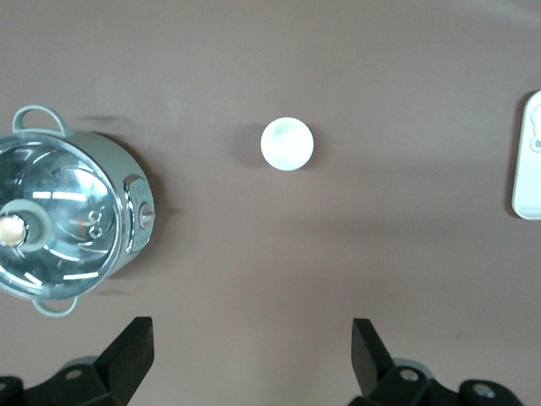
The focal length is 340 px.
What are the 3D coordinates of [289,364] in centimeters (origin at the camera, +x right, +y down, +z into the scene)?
(3.8, 32.0, 66.0)

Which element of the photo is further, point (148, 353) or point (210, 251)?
point (210, 251)

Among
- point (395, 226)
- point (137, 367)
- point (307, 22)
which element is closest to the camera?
point (137, 367)

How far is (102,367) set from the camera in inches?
4.52

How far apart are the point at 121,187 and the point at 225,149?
0.18 metres

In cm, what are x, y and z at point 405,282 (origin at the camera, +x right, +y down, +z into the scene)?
(25.4, 15.0, 62.7)

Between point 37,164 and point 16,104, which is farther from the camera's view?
point 16,104

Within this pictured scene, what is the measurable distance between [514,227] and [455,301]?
6.82 inches

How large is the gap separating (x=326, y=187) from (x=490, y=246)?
0.33 m

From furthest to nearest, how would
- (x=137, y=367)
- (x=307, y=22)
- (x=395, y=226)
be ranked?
(x=395, y=226), (x=307, y=22), (x=137, y=367)

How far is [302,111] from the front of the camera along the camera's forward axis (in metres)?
0.57

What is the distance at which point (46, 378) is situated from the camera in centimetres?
67.0

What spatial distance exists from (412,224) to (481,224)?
127mm

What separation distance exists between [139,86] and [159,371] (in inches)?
21.28

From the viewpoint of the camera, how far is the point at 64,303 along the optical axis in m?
0.59

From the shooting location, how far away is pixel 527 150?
22.76 inches

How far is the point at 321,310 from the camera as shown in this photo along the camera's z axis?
639mm

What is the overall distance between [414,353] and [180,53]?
2.296ft

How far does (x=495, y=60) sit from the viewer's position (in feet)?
1.83

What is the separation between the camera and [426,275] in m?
0.62

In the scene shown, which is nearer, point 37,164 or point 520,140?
point 37,164

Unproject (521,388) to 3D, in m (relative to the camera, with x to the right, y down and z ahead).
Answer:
(0.506, 0.374, 0.665)

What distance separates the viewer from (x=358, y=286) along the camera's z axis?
0.63 meters
